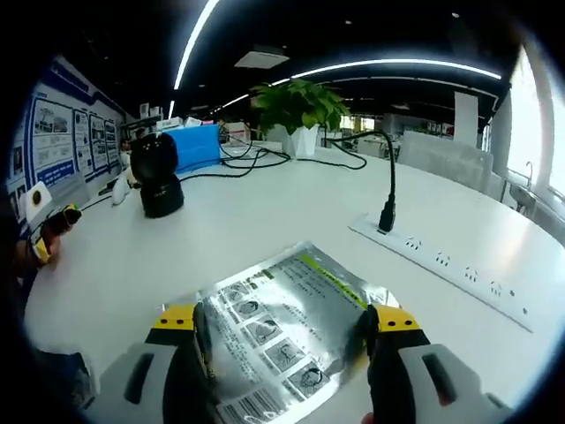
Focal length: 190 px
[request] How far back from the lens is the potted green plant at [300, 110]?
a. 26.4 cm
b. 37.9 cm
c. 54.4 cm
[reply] c
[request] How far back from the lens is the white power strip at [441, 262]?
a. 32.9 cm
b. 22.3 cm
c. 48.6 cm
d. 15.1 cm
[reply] d
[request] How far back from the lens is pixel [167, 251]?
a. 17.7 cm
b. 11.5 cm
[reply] a
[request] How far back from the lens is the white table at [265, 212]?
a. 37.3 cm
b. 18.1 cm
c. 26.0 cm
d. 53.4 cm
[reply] c
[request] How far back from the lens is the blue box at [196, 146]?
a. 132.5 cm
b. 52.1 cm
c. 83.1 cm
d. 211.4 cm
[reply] b
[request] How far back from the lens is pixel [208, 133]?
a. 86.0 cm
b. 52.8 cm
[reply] b
